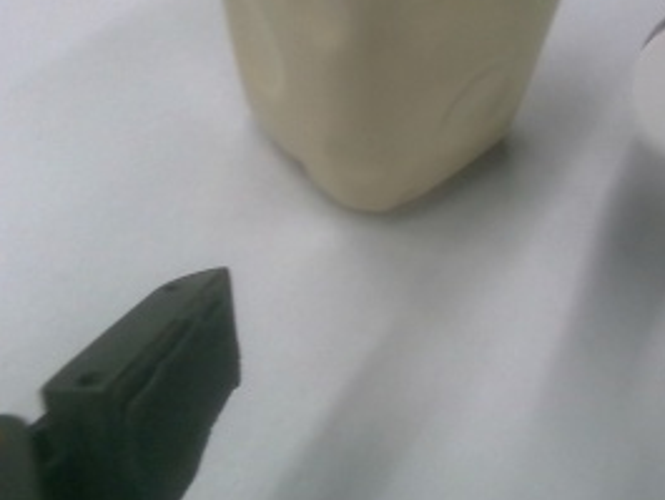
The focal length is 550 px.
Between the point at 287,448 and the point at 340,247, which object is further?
the point at 340,247

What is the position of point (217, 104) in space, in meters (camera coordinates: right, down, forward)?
(-0.043, -0.056, 0.217)

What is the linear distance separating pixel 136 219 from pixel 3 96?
0.079 meters

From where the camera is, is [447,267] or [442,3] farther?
[447,267]

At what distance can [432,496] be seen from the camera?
0.470 feet

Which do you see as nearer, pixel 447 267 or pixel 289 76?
pixel 289 76

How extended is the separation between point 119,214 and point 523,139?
0.492 ft

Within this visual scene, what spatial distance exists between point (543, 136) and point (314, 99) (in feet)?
0.353

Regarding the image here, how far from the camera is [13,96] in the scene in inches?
8.63

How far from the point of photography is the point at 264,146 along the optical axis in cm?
20.7

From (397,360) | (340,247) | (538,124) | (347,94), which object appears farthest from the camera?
(538,124)

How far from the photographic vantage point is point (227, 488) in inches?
5.75

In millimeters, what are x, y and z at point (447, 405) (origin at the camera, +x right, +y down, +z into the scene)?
(34, 46, 156)

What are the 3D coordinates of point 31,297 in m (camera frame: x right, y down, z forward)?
(-0.090, 0.014, 0.176)

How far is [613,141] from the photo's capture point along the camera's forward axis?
0.684ft

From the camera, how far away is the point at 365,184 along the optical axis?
6.59 inches

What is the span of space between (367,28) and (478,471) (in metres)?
0.117

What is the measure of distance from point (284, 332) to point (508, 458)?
7.5 cm

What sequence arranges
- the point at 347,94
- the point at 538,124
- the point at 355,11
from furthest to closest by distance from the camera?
the point at 538,124 → the point at 347,94 → the point at 355,11

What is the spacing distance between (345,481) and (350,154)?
9.0cm

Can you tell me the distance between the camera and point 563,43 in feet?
0.787

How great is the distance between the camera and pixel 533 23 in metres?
0.146

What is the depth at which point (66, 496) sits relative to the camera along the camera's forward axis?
6.6 centimetres
